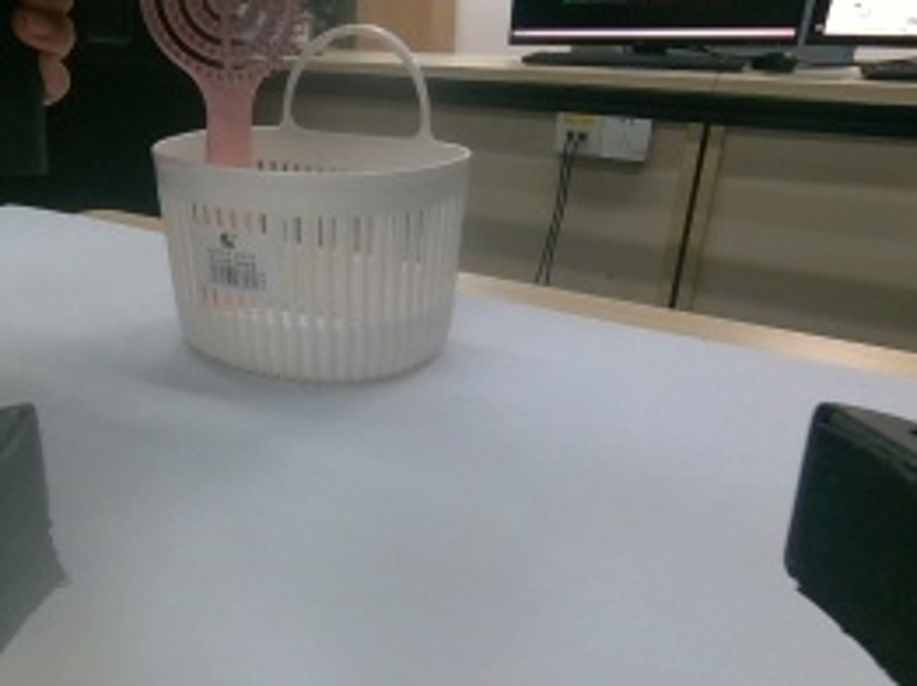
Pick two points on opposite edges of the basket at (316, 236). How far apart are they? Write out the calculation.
True size ≈ 14.1 cm
Edge pixels: (168, 230), (462, 186)
Size in the image = √((462 - 168)² + (230 - 186)²) = 297 px
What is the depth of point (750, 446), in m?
0.313
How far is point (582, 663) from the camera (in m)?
0.209
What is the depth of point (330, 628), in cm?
22.2
